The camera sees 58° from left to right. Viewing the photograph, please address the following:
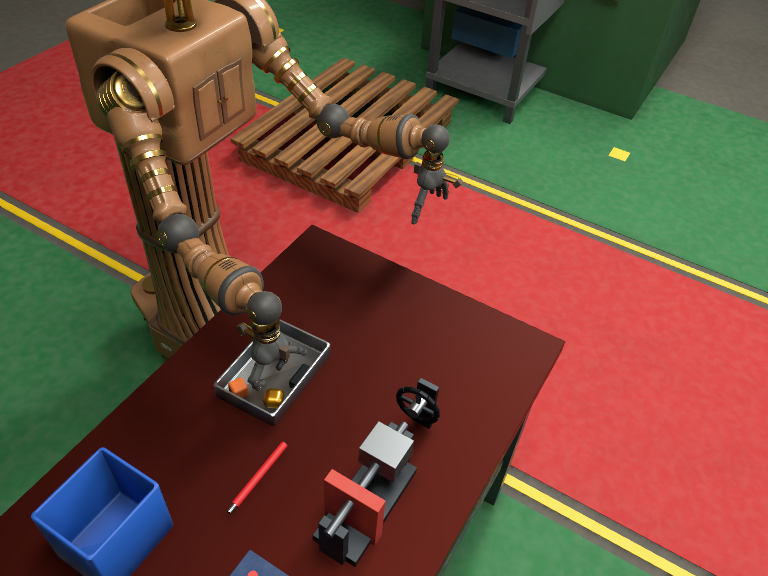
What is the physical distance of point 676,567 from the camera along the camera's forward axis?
2361 millimetres

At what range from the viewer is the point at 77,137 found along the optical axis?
12.673 feet

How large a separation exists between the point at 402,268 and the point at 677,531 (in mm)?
1401

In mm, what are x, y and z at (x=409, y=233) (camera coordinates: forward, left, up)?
(3459, -127, 272)

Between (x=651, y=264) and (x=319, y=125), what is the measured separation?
206.5cm

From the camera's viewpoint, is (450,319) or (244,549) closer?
(244,549)

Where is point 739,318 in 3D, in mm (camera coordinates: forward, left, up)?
(3178, -1630, -140)

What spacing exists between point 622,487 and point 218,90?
6.434 ft

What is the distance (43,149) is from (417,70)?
2323mm

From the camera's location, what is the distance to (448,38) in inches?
181.67

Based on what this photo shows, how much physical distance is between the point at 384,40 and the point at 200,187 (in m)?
2.98

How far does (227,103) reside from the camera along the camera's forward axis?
75.51 inches

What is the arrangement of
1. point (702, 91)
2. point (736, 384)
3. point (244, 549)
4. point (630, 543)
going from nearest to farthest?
point (244, 549) → point (630, 543) → point (736, 384) → point (702, 91)

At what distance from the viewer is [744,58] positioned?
4941 mm

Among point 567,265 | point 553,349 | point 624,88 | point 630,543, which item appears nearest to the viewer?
point 553,349

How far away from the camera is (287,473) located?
1584mm

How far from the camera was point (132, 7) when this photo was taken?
1.93 m

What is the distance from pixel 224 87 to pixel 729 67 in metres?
4.22

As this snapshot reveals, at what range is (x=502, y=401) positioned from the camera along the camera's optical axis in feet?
5.75

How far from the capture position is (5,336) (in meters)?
2.89

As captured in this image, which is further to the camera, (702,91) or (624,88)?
(702,91)

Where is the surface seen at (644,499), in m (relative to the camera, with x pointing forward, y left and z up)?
(2.529, -0.951, -0.772)

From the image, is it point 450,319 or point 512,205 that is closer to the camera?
point 450,319
